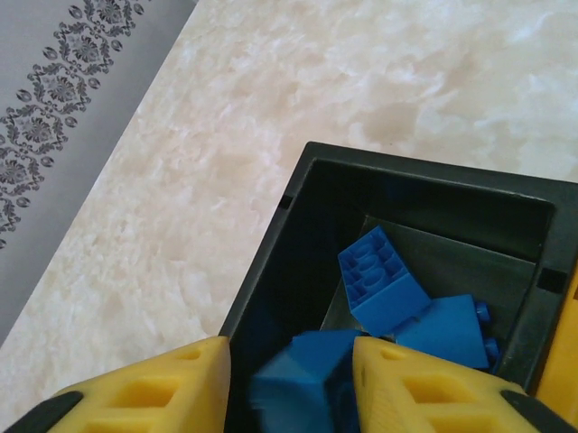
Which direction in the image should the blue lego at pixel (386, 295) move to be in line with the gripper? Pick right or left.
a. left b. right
a
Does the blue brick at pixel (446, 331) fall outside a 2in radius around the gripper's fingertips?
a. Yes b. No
a
